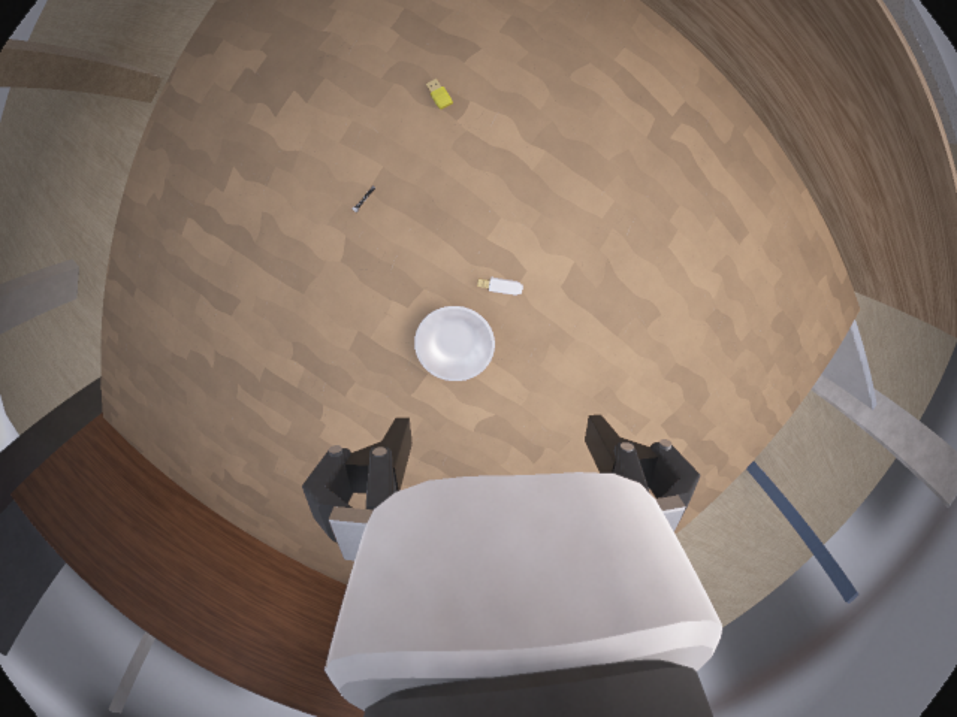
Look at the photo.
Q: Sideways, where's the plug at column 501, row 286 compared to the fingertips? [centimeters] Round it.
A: Right: 2 cm
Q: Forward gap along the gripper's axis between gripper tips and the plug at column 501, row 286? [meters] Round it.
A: 0.24 m
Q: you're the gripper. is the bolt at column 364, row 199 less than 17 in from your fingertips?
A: Yes
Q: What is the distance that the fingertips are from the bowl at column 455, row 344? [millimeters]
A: 260 mm
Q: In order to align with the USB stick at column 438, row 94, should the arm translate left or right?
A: Left
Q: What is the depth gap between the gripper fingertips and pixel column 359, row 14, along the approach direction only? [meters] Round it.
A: 0.25 m
